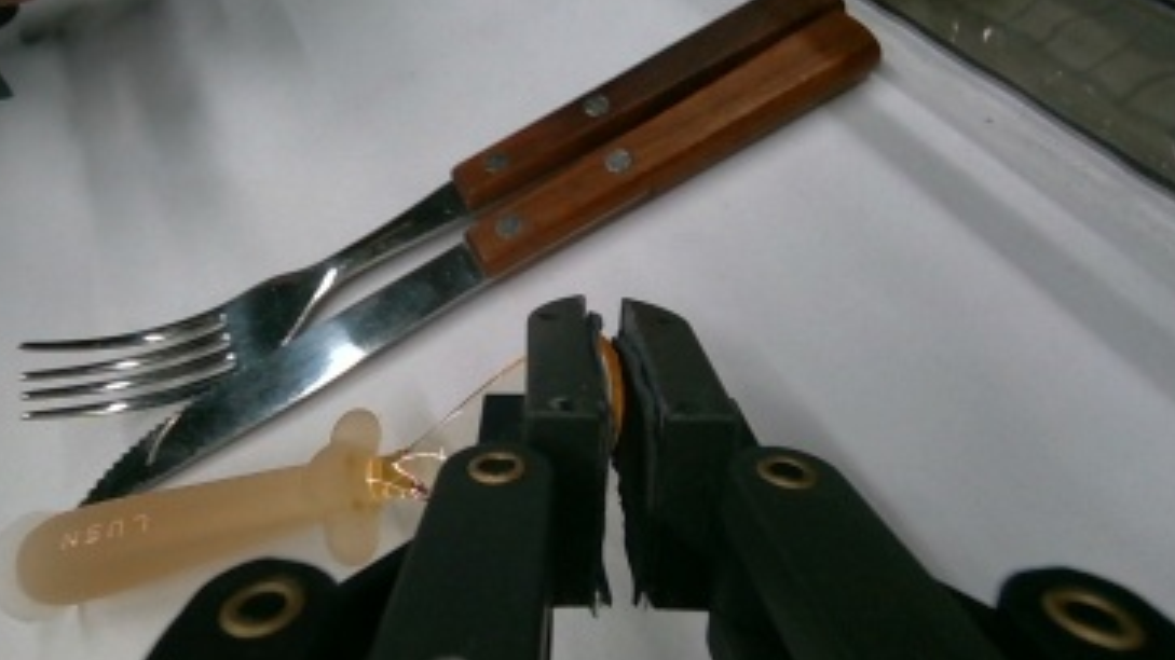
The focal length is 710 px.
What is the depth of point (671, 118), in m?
0.152
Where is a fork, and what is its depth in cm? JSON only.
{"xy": [189, 351], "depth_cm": 16.6}
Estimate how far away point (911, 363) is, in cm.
12.2
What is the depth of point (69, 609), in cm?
14.4
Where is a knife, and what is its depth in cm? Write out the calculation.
Location: (823, 56)
Edges: (110, 468), (865, 33)
Apparent size = √((865 − 110)² + (468 − 33)²) = 871 px
True size ≈ 19.0 cm
Distance = focal length × true size ÷ apparent size = 710 × 19.0 ÷ 871 = 15.5 cm
